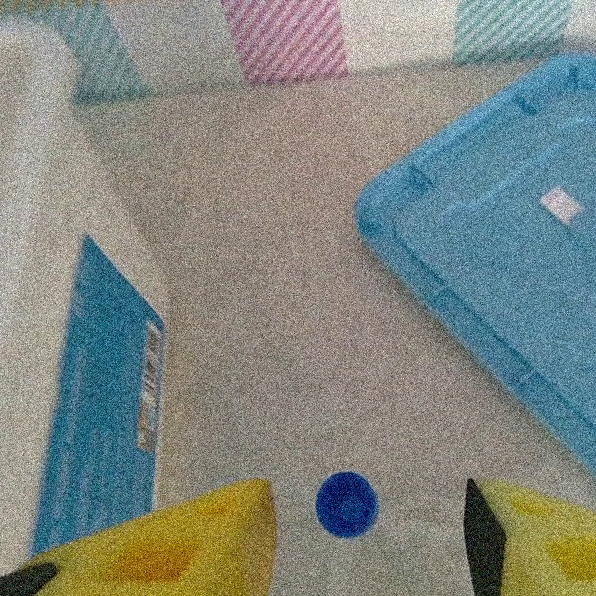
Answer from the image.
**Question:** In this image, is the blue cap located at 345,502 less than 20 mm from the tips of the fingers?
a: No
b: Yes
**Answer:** a

